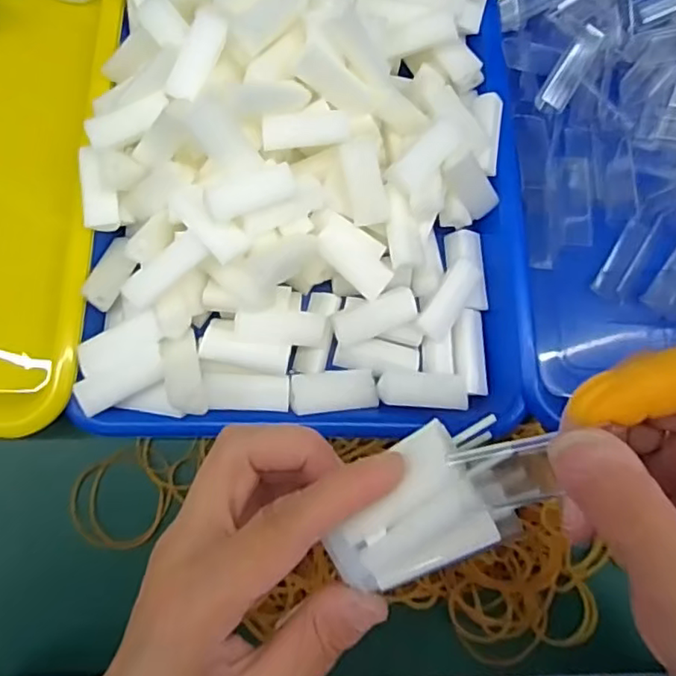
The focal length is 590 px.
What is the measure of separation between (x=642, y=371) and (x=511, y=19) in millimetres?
273

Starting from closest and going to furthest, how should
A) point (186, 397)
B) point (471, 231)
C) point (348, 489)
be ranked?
point (348, 489), point (186, 397), point (471, 231)

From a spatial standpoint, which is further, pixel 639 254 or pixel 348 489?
pixel 639 254

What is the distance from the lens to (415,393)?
0.321m

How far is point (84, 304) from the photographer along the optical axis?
30.8cm

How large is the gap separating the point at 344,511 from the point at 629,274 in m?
0.236

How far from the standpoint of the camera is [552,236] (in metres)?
0.345

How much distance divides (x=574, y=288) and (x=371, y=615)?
218mm

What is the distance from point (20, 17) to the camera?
1.192ft

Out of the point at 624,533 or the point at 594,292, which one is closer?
the point at 624,533

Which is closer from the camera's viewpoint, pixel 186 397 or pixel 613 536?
pixel 613 536

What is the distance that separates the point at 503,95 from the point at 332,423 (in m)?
0.212

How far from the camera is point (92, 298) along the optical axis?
1.004 feet

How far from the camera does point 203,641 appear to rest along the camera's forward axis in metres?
0.201

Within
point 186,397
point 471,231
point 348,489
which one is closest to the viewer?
point 348,489

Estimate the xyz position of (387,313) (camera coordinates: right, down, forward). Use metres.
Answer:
(0.026, -0.017, 0.317)

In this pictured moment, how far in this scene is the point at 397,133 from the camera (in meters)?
0.316

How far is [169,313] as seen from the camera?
0.293m

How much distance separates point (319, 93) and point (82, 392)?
0.197 meters

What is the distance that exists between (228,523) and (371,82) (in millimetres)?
225

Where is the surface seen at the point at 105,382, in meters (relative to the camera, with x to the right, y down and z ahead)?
(-0.117, 0.018, 0.303)

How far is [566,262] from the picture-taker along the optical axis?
13.82 inches

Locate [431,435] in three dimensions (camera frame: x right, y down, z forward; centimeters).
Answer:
(3.3, 3.1, 22.2)
